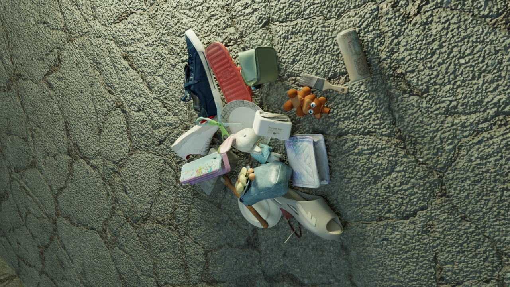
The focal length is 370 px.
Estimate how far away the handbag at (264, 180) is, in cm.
112.6
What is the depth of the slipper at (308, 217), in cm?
112.1
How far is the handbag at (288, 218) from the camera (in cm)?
121.1
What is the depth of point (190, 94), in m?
1.275
